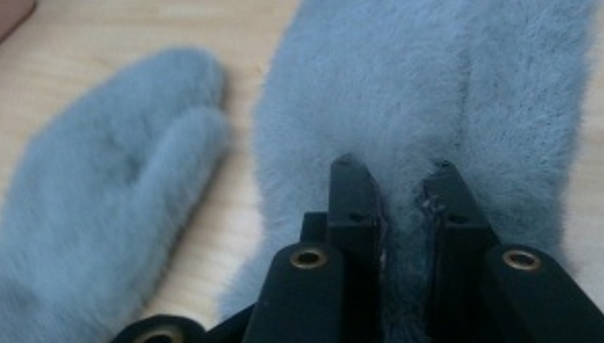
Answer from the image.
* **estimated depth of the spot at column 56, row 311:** 19.0cm.
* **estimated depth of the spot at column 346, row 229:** 7.7cm.
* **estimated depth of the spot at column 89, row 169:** 22.5cm.
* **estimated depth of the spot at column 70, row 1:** 40.4cm.
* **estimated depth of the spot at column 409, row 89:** 11.1cm.
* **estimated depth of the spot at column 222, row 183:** 24.2cm.
